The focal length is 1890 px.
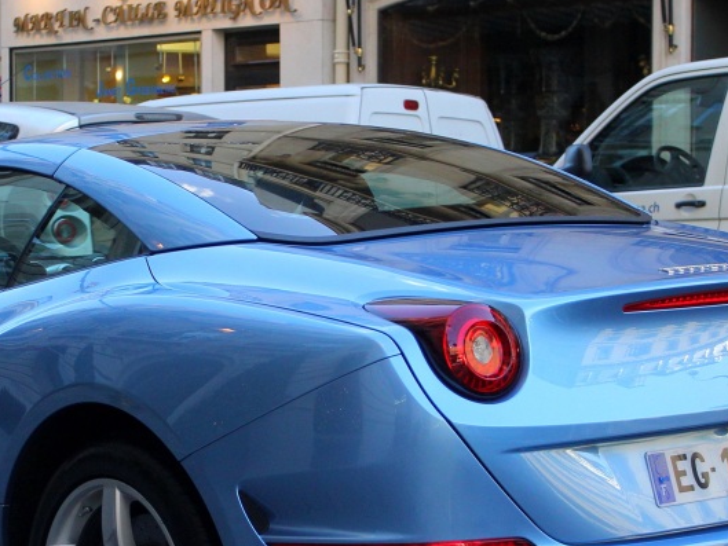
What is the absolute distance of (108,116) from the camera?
9784 millimetres

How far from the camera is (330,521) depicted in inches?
146

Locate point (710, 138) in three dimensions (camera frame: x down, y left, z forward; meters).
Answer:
(-0.78, -2.01, 11.08)

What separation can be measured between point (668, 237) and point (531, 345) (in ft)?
3.05

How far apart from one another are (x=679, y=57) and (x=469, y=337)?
14723 mm

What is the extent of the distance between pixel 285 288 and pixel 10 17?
20720 mm

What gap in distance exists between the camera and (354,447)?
12.1 feet

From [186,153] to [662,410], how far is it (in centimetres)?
155

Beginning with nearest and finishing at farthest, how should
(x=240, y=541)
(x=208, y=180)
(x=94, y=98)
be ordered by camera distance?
(x=240, y=541), (x=208, y=180), (x=94, y=98)

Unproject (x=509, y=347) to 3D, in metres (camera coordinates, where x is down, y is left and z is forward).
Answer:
(0.15, -0.29, 3.73)

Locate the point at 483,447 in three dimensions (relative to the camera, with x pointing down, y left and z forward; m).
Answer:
(0.34, -0.23, 3.65)

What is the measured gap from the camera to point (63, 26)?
2329 centimetres

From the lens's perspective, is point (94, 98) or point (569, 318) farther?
point (94, 98)

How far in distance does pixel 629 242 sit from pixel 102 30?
19.1 m

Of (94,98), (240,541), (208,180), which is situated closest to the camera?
(240,541)

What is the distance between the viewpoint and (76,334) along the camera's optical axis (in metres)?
4.26

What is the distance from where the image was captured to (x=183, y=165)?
4.70 meters

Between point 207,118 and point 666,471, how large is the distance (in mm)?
2206

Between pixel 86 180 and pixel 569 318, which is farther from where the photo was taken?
pixel 86 180

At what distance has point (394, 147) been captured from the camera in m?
5.12

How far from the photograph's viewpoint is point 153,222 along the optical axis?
4426mm

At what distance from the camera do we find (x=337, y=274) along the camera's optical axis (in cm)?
398
